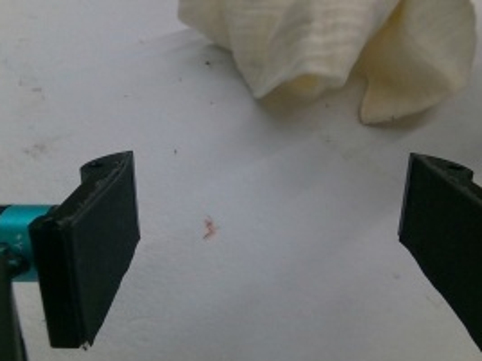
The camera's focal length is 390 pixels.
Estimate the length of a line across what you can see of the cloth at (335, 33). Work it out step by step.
Actual size ≈ 17.2 cm
Endpoints: (202, 33), (473, 33)
Apparent size = 473 - 202 = 271 px
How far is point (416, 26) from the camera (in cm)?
22.1
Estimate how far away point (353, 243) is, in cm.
18.6
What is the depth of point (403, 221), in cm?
10.4
